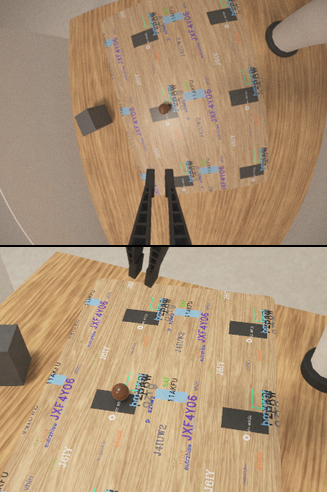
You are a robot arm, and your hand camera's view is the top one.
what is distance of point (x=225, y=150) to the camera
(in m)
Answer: 0.386
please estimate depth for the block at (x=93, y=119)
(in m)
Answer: 0.378
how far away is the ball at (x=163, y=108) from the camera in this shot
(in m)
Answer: 0.376
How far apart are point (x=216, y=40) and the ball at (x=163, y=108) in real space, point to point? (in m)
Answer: 0.206
